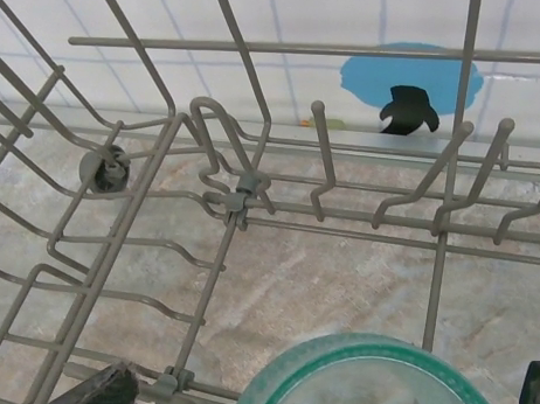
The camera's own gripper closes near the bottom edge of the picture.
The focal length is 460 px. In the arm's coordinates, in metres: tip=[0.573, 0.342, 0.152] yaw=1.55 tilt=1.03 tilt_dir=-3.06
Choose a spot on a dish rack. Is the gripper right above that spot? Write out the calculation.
Dish rack: at (244, 203)
Spot straight below the gripper: (327, 388)
Gap right in the image ≈ -0.064 m
Gap up in the image ≈ 0.127 m
Image right, in the arm's axes = (cos(yaw), sin(yaw)) = (cos(1.55), sin(1.55)) = (0.021, 1.000)
Image up, in the arm's axes = (-sin(yaw), cos(yaw)) = (-1.000, 0.021)
Move = gap right × image right + gap up × image up = -0.064 × (0.021, 1.000) + 0.127 × (-1.000, 0.021) = (-0.128, -0.061) m
New position = tip + move = (0.573, 0.342) + (-0.128, -0.061) = (0.445, 0.281) m
Distance to move = √((-0.128)² + (-0.061)²) = 0.142 m
Lined up (within 0.02 m)? 0.142 ≥ 0.02, so no
